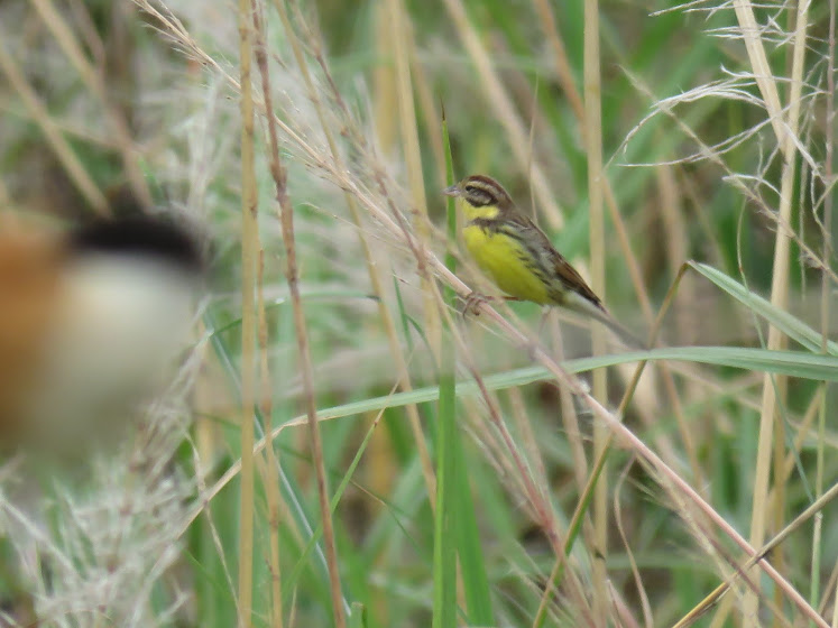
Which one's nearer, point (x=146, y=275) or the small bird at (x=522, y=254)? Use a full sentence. Between point (x=146, y=275) and the small bird at (x=522, y=254), the one more in the foreground is point (x=146, y=275).
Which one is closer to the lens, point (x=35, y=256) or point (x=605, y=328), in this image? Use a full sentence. Between point (x=35, y=256) and point (x=605, y=328), the one that comes first in depth is point (x=35, y=256).
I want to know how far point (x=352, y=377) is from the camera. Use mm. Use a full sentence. Seen from the camera, point (x=352, y=377) lies at a depth of 819 millimeters.
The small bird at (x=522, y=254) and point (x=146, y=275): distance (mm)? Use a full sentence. A straight line from the small bird at (x=522, y=254) to point (x=146, y=275) would be 466 millimeters long.
